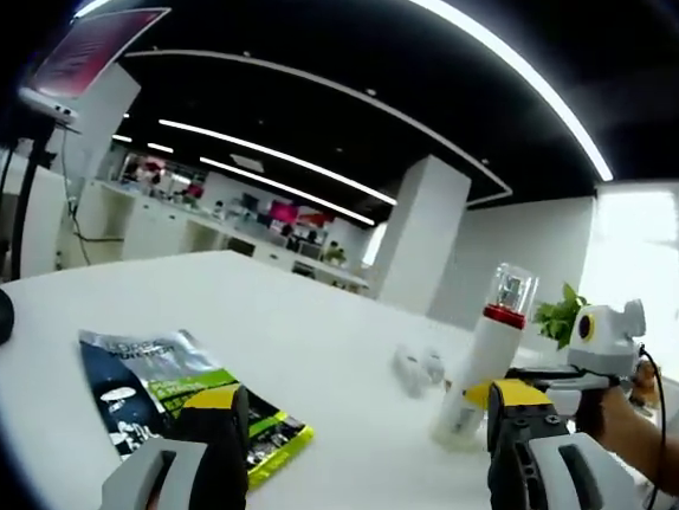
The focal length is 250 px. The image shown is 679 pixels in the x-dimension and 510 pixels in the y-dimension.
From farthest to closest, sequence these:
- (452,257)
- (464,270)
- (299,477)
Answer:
(452,257), (464,270), (299,477)

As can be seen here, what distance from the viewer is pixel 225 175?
17.035ft

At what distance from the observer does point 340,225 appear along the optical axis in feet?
18.09

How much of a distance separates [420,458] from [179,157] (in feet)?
20.51

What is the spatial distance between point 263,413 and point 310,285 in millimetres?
738

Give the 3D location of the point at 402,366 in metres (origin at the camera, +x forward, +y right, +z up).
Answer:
(0.287, 0.078, -0.139)

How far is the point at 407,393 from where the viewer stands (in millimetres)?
260

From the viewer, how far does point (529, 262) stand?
93.31 inches

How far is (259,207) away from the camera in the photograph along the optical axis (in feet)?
17.52

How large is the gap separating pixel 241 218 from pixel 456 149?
4.44m

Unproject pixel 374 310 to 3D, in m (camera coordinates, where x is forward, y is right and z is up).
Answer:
(0.845, 0.119, -0.191)

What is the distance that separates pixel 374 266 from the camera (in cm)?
339.2

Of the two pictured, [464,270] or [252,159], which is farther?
[252,159]

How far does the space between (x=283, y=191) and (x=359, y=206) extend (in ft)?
5.67

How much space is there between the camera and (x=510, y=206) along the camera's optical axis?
300.6 cm

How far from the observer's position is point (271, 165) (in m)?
5.29

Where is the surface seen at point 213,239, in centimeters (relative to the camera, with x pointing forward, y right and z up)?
(284.6, -156.9, 20.9)

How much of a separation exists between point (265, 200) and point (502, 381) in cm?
568.5

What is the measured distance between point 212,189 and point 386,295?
4608mm

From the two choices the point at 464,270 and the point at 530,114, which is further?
the point at 464,270

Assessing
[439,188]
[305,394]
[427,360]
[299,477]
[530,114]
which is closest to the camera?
[299,477]

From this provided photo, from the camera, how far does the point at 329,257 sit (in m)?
5.45

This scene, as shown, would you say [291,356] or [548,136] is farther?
[548,136]
